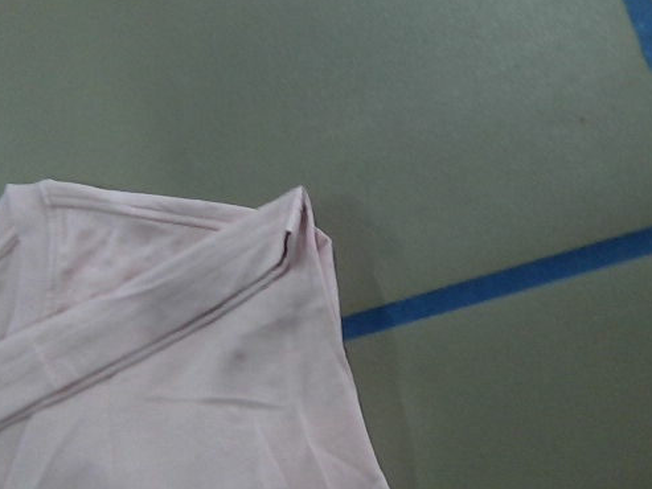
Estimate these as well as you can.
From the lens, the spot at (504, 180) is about 24 cm away.
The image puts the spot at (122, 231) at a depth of 28 cm.
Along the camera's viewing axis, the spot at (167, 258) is 28 cm out.
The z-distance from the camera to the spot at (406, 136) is 25 cm.
